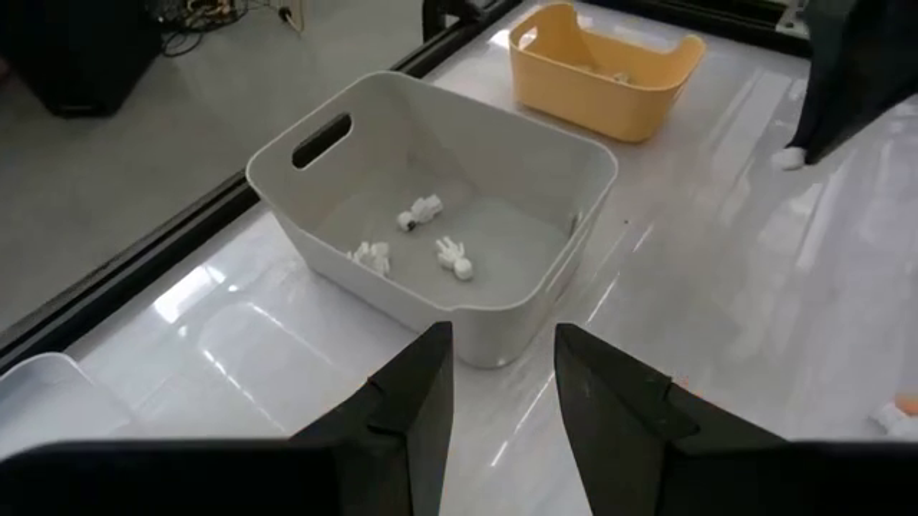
Is the yellow tray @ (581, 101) located at the right of the gripper, in this picture? Return a boolean.
True

Along the line the hand is pointing, how far ahead of the fingertips does the yellow tray lie? Tell me briefly.
About 31.4 cm, forward only.

